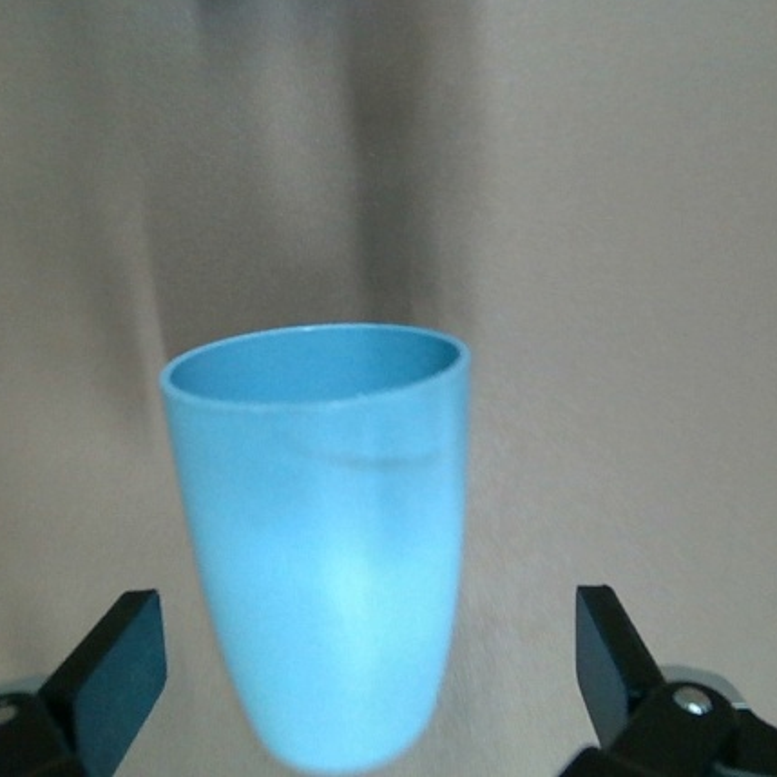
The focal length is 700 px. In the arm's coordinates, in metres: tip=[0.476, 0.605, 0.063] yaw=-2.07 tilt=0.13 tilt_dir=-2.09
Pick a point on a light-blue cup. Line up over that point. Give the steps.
Light-blue cup: at (317, 437)
Spot straight below the gripper: (371, 600)
Offset right in the image ≈ -0.011 m
Offset up in the image ≈ 0.045 m
Image right, in the arm's axes = (cos(yaw), sin(yaw)) = (cos(-2.07), sin(-2.07)) = (-0.479, -0.878)
Image up, in the arm's axes = (-sin(yaw), cos(yaw)) = (0.878, -0.479)
Move = offset right × image right + offset up × image up = -0.011 × (-0.479, -0.878) + 0.045 × (0.878, -0.479) = (0.045, -0.012) m
Target = tip + move = (0.476, 0.605) + (0.045, -0.012) = (0.521, 0.593) m
Distance to move = √(0.045² + (-0.012)²) = 0.047 m
Lined up to begin with (within 0.02 m)? 0.047 ≥ 0.02, so no
